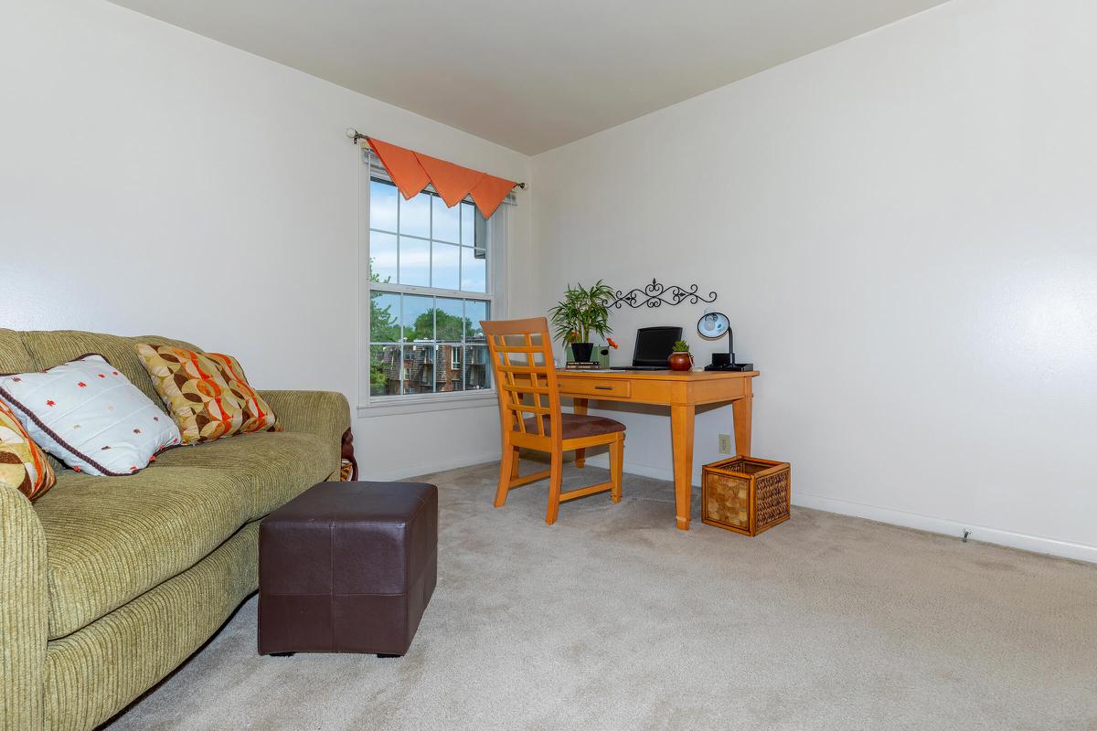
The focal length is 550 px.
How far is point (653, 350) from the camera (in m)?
3.348
